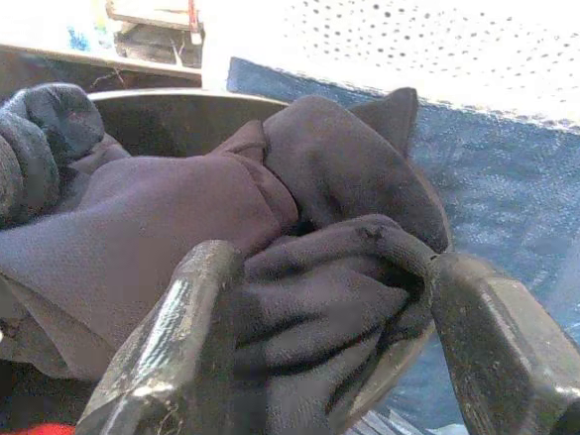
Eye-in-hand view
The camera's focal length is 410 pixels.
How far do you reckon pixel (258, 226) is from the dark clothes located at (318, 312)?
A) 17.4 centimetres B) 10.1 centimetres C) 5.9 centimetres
C) 5.9 centimetres
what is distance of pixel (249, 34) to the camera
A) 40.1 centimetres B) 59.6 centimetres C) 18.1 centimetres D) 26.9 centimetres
D) 26.9 centimetres
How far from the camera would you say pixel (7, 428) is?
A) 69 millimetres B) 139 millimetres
B) 139 millimetres
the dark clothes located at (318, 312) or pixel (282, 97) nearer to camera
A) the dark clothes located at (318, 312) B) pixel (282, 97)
A) the dark clothes located at (318, 312)
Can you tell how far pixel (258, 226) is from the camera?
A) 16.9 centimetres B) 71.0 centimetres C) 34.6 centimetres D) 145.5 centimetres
A) 16.9 centimetres
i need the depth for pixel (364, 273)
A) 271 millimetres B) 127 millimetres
B) 127 millimetres
